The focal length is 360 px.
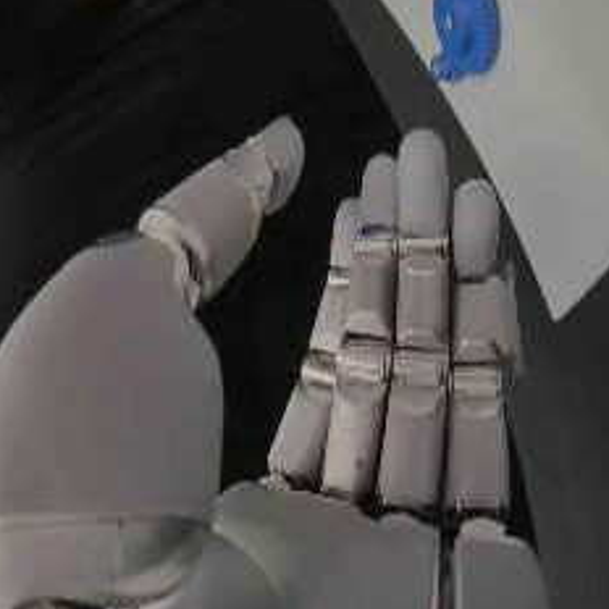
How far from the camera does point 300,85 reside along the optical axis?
3.269ft

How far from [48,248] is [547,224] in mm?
1302

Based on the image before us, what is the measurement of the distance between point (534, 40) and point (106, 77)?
1.529 m

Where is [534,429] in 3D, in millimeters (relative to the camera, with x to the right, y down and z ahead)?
(210, 90, 285)

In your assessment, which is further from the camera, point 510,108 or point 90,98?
point 90,98

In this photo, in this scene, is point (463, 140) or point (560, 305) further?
point (463, 140)

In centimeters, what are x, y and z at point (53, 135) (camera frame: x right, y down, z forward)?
(-101.7, -56.0, 115.8)

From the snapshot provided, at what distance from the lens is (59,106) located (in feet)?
3.957

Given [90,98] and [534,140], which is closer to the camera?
[534,140]

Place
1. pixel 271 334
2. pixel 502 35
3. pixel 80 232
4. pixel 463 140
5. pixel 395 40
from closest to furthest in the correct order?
pixel 502 35 → pixel 463 140 → pixel 395 40 → pixel 271 334 → pixel 80 232

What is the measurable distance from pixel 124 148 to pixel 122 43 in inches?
20.59

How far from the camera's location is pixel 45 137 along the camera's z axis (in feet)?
3.827

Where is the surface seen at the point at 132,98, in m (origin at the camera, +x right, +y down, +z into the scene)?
(-0.616, -0.608, 1.114)

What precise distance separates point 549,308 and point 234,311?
0.715 m

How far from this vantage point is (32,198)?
1.085 m

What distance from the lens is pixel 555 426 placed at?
248 millimetres

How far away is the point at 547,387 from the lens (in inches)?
9.88

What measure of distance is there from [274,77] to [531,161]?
996 mm

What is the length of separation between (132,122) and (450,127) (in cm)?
112.5

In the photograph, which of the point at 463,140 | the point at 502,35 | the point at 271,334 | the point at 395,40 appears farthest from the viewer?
the point at 271,334

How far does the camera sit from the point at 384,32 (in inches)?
15.69

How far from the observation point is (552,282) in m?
0.199

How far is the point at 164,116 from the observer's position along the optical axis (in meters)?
1.056
